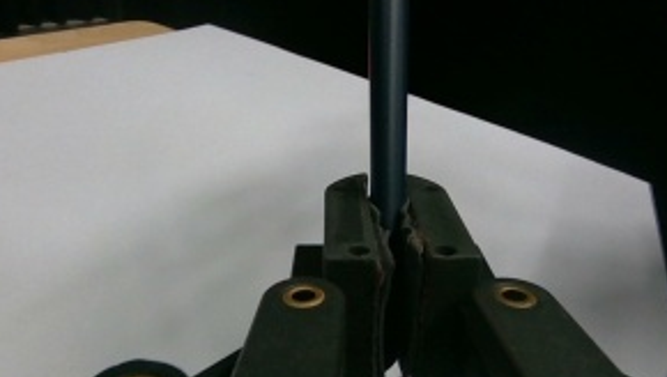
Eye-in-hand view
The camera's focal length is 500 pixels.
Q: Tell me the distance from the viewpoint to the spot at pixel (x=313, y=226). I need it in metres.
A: 0.286 m
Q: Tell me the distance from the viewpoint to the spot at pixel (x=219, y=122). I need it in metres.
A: 0.379 m
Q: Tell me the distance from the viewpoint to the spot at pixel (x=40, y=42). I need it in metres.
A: 0.494 m
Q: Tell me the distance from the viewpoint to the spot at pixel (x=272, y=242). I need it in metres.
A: 0.265 m
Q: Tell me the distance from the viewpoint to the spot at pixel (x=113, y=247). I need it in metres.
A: 0.237 m
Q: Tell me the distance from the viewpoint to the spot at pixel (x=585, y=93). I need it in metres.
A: 0.628 m
